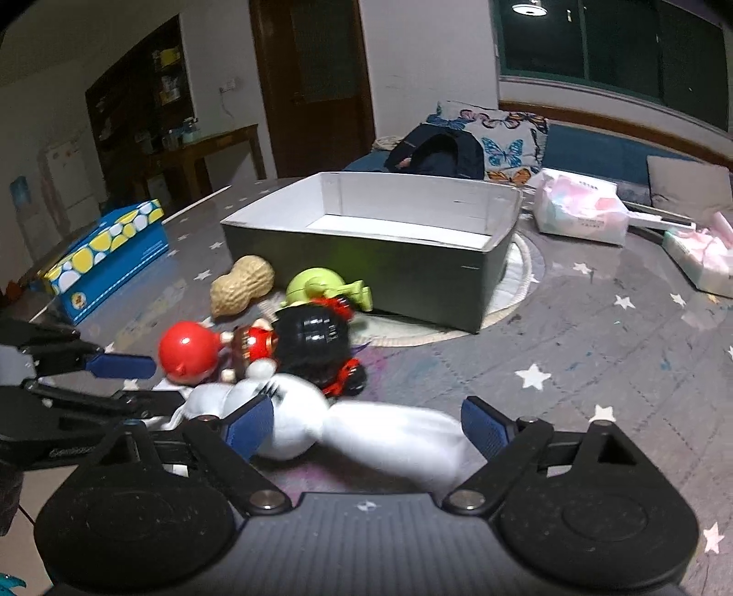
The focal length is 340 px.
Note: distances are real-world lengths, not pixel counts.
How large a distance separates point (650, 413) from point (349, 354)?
22.1 cm

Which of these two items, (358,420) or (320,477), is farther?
(320,477)

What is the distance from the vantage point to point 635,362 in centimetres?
20.8

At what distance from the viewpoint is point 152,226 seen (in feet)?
1.522

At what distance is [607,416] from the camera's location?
0.587 ft

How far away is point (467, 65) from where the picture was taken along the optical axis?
155.3 centimetres

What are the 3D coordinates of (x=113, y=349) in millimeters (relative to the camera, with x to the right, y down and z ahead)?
(-280, 36, 299)

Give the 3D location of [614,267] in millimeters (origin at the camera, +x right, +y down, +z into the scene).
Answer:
(290, -57, 318)

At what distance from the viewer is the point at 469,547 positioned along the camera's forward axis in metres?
0.043

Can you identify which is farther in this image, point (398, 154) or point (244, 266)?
point (398, 154)

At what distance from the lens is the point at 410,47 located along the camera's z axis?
1.594 m

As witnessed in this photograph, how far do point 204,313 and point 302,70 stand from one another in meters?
2.653

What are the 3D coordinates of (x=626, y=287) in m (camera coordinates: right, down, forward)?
(0.279, -0.031, 0.285)

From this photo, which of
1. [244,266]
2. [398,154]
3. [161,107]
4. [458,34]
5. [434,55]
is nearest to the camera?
[244,266]

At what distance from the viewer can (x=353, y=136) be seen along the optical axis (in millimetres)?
2307

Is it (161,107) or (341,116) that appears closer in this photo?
(341,116)

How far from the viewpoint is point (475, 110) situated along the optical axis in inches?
60.00

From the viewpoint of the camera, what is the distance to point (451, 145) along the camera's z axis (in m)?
1.250

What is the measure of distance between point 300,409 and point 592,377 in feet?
0.670

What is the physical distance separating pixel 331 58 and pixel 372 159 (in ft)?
4.415

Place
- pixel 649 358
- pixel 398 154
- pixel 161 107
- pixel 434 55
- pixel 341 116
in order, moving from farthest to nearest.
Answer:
pixel 161 107, pixel 341 116, pixel 434 55, pixel 398 154, pixel 649 358

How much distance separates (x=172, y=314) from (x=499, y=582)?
0.391m

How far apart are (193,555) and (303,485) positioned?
15.2 cm
